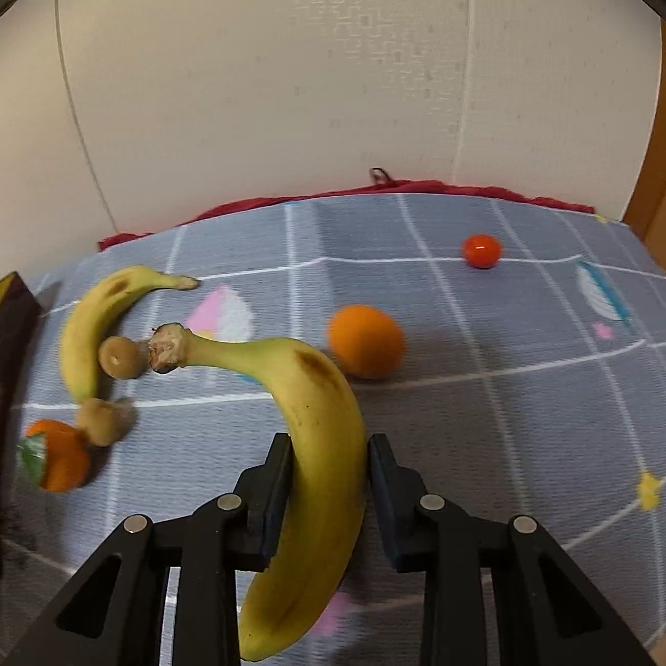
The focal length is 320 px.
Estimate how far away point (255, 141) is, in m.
0.245
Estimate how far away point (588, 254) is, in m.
0.232
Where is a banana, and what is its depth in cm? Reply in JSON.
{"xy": [286, 597], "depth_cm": 8.0}
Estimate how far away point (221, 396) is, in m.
0.160
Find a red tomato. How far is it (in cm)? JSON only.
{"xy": [482, 250], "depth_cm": 20.2}
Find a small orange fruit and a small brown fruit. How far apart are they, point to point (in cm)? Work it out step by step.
Small orange fruit: pixel (366, 340), depth ≈ 14.3 cm
Small brown fruit: pixel (121, 357), depth ≈ 15.5 cm
Gap in the image plane ≈ 13.9 cm
Depth gap = 15.5 − 14.3 = 1.2 cm
Straight-line distance = √(gap in the image plane² + depth gap²) = √(13.9² + 1.2²) = 14.0 cm
